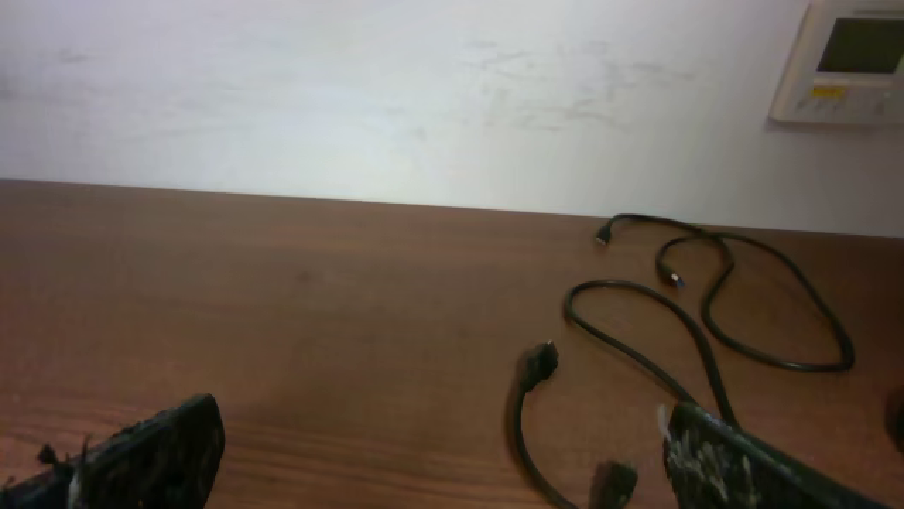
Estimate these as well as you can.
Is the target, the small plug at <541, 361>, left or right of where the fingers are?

right

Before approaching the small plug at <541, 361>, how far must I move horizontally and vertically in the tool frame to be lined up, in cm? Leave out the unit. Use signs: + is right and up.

7.2, -15.5

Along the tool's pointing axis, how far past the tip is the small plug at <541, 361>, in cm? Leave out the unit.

22.1

